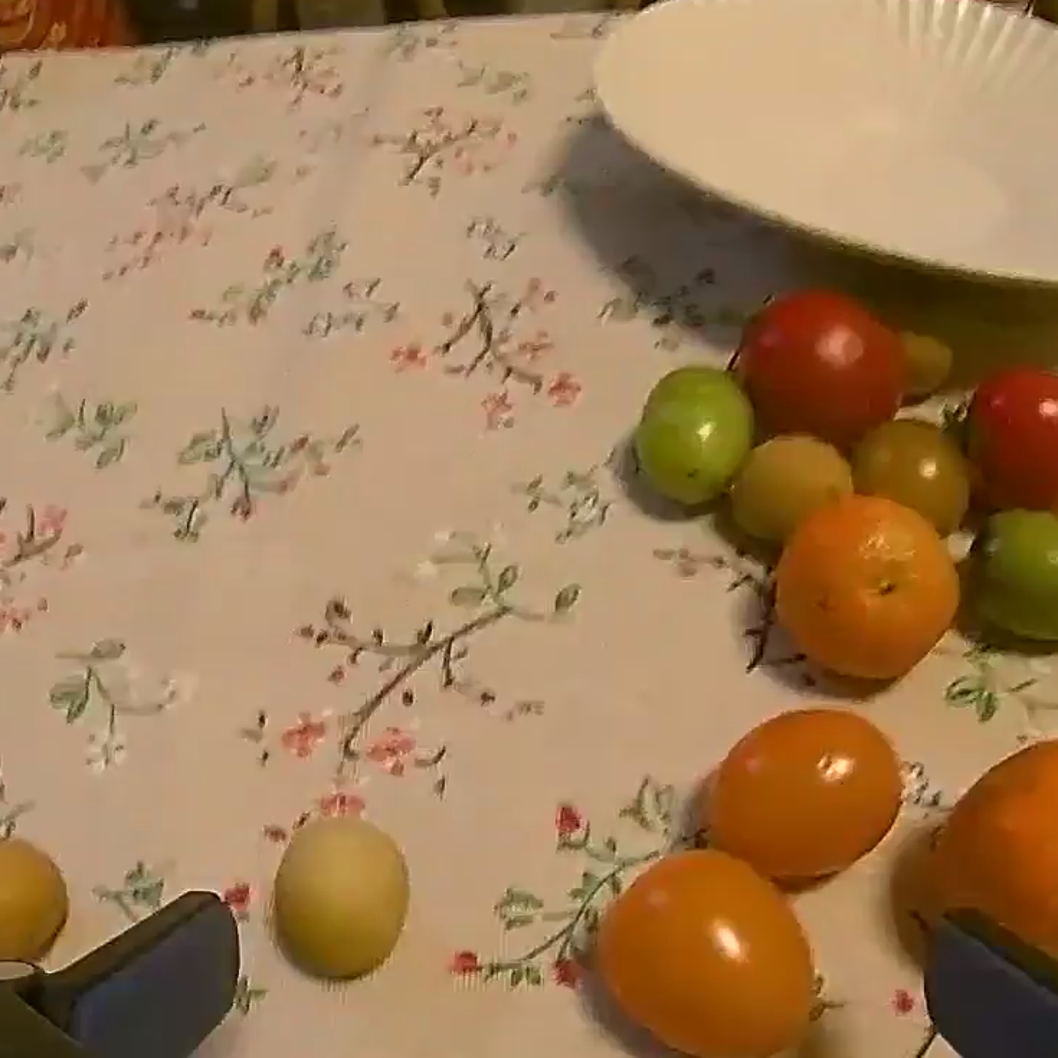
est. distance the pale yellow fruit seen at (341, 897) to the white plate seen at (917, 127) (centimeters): 32
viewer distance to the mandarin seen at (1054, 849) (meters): 0.16
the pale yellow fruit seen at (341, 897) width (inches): 1
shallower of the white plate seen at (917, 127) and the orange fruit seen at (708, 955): orange fruit
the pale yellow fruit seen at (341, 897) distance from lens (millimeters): 178
